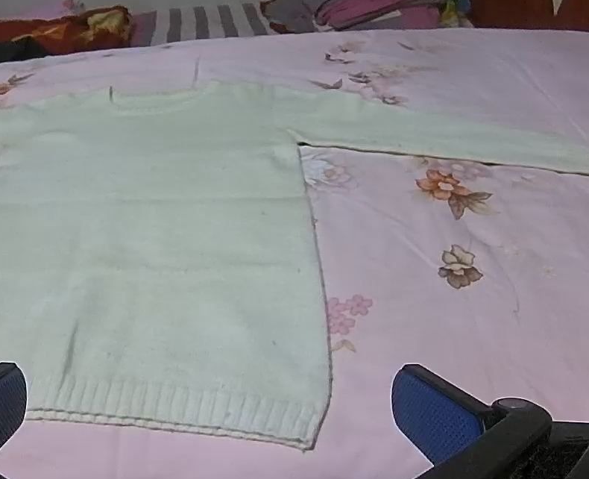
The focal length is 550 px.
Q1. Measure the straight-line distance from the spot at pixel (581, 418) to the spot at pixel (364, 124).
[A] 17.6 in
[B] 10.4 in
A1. A

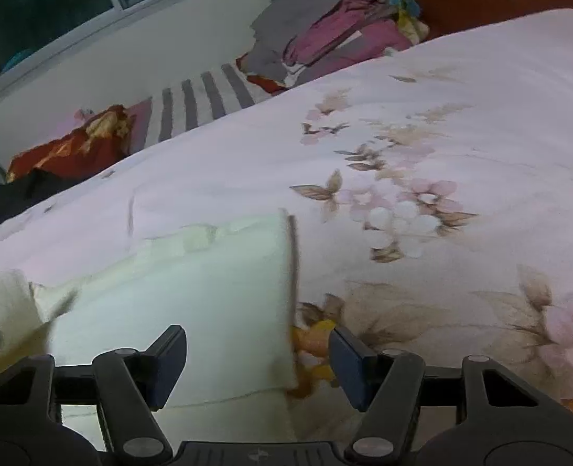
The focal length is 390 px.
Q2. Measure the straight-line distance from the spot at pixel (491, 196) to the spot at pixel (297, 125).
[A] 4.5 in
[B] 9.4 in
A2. B

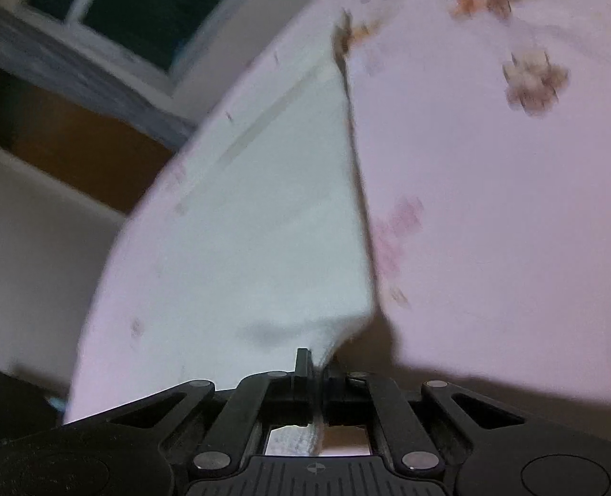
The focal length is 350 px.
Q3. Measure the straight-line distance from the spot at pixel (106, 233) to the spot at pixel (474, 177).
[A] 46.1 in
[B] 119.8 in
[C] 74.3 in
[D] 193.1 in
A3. B

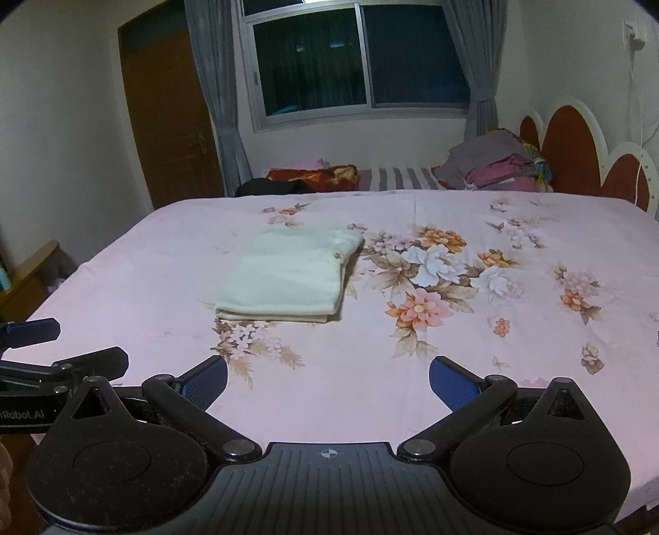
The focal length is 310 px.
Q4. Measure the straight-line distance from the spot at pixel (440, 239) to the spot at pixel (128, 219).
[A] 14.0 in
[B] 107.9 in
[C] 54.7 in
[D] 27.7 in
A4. B

